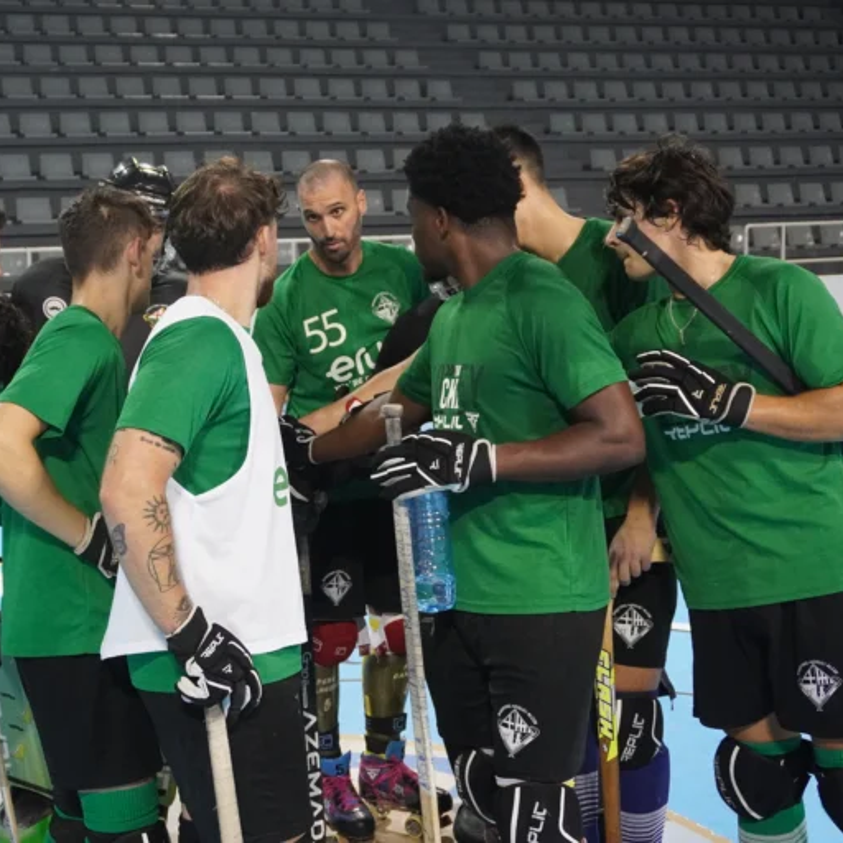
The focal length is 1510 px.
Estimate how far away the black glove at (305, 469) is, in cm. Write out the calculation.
Edges: (291, 416), (308, 535)
Real span ≈ 24.3 cm
Apparent span = √((308 − 291)² + (535 − 416)²) = 120 px
Distance = focal length × real span / apparent span = 1510 × 24.3 / 120 = 305.8 cm
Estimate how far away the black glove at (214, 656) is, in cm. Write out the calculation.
Edges: (170, 636), (255, 707)
Real span ≈ 17.9 cm
Apparent span = √((255 − 170)² + (707 − 636)²) = 111 px
Distance = focal length × real span / apparent span = 1510 × 17.9 / 111 = 243.5 cm
